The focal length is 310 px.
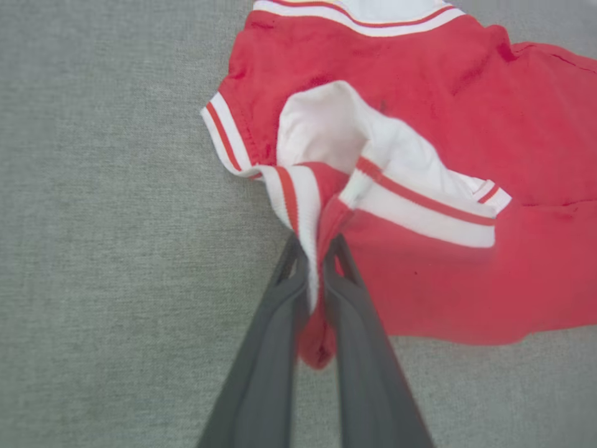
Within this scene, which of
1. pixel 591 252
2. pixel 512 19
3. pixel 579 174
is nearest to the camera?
pixel 591 252

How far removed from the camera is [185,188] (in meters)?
0.17

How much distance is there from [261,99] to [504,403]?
0.756 ft

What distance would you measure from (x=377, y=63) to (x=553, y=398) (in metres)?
0.25

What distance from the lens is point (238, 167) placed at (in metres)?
0.17

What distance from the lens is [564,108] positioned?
21.9 cm

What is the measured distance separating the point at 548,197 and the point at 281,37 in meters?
0.21

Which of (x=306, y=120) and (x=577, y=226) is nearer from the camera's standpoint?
(x=306, y=120)

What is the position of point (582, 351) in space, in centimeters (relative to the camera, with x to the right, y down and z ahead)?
(19.3, 8.8, 18.4)

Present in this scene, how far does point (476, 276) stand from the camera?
6.68 inches

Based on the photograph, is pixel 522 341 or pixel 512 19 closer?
pixel 522 341

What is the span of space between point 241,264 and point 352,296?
98 millimetres

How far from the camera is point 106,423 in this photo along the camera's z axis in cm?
14.2

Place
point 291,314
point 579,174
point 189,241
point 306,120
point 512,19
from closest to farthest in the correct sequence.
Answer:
1. point 291,314
2. point 306,120
3. point 189,241
4. point 579,174
5. point 512,19

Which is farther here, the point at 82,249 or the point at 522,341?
the point at 522,341

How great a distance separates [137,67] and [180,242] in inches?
4.29

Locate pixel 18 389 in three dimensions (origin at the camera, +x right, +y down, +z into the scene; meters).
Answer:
(-0.122, 0.072, 0.140)

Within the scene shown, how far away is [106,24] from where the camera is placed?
189mm

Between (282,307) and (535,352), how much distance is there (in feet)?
0.65

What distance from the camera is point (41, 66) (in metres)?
0.18

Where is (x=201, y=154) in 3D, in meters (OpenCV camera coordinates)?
(-0.053, -0.039, 0.173)

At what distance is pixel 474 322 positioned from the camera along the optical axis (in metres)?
0.17

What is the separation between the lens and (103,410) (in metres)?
0.14
